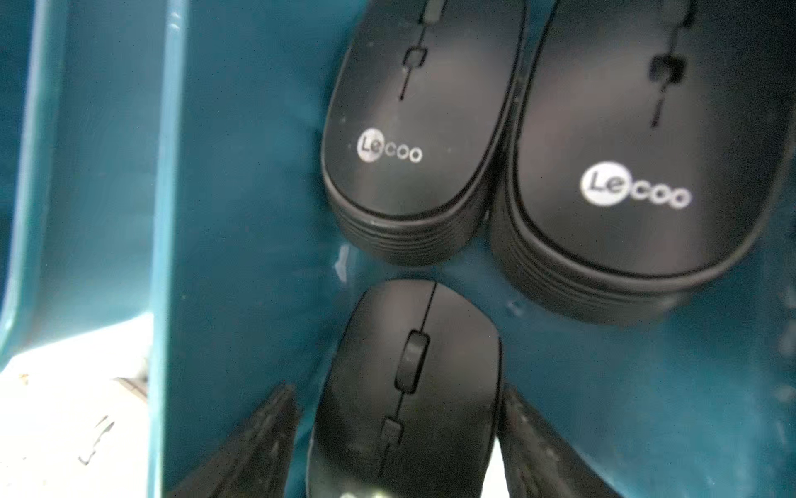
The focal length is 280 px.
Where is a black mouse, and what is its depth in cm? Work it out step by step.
Position in the image: (408, 388)
Edge pixels: (326, 383), (498, 407)
Apparent size = √((498 - 326)² + (407 - 383)²) = 174 px
Actual size ≈ 5.6 cm
Distance from the camera = focal length · actual size / apparent size = 280 · 5.6 / 174 = 9.0 cm
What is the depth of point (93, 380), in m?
0.183
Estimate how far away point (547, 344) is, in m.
0.100
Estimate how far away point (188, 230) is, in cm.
6.6
